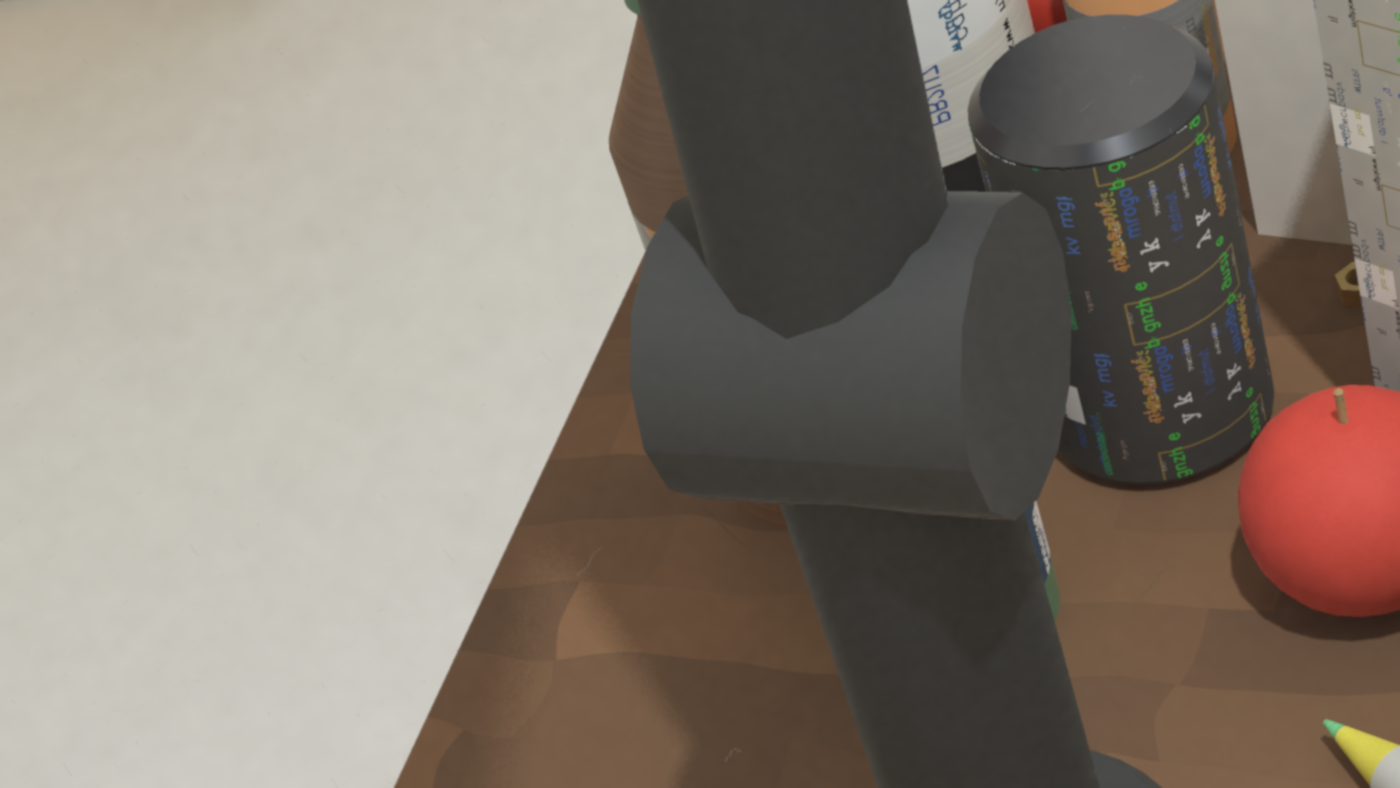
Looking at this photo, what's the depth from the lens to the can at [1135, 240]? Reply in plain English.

0.751m from the camera.

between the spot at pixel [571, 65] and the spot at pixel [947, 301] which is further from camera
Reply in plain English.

That's the spot at pixel [571, 65].

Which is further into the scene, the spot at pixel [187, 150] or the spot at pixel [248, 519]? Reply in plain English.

Looks like the spot at pixel [187, 150].

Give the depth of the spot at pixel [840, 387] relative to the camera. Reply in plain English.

Approximately 0.542m.

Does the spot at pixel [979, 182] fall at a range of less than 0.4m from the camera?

No

